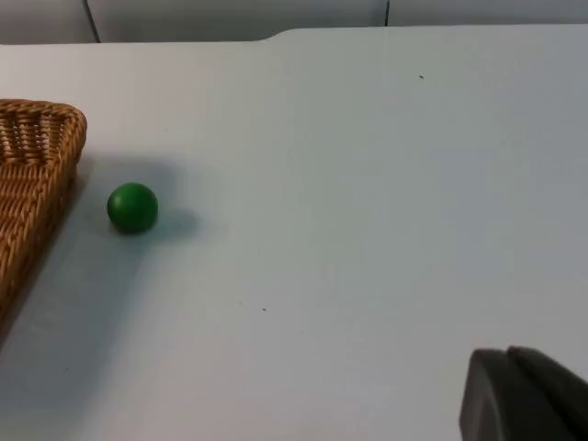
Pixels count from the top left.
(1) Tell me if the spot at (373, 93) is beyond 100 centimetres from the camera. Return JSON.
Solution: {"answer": false}
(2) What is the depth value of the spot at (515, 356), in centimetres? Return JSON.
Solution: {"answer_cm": 11.4}
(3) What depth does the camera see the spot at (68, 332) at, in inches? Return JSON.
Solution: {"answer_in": 17.4}
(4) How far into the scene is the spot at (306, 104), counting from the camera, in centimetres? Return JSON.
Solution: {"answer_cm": 62.9}
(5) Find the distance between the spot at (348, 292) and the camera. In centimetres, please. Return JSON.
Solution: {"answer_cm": 45.5}
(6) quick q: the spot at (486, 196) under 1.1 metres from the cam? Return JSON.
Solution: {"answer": true}
